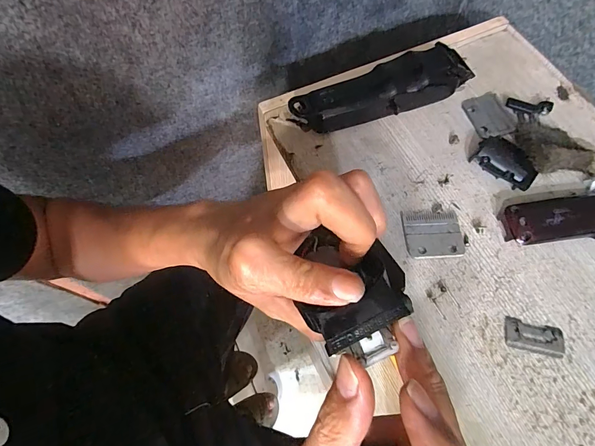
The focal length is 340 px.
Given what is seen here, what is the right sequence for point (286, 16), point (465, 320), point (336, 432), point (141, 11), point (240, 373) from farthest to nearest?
1. point (240, 373)
2. point (286, 16)
3. point (141, 11)
4. point (465, 320)
5. point (336, 432)

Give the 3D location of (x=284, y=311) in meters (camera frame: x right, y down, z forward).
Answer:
(-0.008, 0.052, 0.202)

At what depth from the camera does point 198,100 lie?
46.5 cm

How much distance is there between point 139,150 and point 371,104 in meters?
0.342

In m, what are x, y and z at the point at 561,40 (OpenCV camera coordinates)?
(0.289, -0.200, 0.374)

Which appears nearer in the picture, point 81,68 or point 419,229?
point 419,229

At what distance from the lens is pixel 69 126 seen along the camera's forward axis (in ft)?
1.322

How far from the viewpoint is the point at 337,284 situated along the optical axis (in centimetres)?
14.1

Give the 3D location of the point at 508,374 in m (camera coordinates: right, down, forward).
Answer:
(0.150, 0.107, 0.243)

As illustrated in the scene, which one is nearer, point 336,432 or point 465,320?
point 336,432

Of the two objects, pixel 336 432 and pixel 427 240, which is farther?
pixel 427 240

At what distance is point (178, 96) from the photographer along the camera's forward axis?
0.444 meters

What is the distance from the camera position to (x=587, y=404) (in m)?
0.235

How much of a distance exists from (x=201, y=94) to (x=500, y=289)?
412mm

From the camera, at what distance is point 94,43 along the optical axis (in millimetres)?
342

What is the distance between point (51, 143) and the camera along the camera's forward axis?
415 mm

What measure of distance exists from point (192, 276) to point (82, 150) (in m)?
0.284

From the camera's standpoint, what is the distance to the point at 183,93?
0.444m

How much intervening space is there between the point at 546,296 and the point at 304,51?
1.344 ft

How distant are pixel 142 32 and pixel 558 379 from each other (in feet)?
1.569

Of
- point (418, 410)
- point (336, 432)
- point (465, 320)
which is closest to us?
point (418, 410)

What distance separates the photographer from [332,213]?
14.3 centimetres

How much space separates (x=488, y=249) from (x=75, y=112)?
45.0cm
